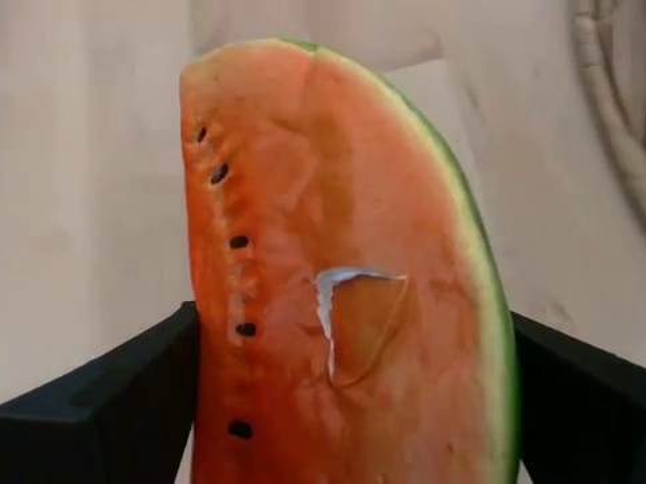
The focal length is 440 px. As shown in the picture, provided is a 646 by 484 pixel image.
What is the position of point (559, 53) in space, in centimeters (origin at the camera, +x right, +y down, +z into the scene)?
(8.2, -6.6, 15.5)

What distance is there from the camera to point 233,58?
96 mm

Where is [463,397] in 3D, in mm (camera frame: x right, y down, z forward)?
(22, 24, 69)

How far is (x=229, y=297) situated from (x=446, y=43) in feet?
0.422

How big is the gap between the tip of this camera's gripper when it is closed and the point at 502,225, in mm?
66

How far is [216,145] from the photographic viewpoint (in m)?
0.094

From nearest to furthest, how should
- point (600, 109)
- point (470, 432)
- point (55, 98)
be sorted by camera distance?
point (470, 432), point (600, 109), point (55, 98)

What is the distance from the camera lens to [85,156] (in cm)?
16.4

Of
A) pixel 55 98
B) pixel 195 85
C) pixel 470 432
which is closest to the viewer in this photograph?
pixel 470 432

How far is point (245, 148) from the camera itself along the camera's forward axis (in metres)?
0.091

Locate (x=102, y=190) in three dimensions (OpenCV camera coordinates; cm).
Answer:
(-8.2, -1.9, 16.0)

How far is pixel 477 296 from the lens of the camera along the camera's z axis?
0.072 meters

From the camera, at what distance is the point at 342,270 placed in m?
0.078

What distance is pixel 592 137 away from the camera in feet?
0.479

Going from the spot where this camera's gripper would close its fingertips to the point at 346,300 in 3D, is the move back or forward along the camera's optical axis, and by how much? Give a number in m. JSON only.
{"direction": "back", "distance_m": 0.032}

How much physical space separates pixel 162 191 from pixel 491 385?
0.130m

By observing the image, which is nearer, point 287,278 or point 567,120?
point 287,278

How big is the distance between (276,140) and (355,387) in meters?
0.050

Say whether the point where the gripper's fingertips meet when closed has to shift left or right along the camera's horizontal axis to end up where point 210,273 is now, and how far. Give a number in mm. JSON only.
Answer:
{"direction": "left", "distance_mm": 29}

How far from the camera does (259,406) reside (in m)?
0.080

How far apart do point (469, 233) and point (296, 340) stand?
35mm

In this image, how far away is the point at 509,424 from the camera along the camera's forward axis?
0.224 feet

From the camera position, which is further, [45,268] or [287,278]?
[45,268]

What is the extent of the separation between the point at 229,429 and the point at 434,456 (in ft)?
0.124

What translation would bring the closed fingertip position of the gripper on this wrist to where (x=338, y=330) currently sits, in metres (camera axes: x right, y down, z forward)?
(-0.003, -0.004, -0.033)

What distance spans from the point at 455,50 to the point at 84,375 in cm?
15.5
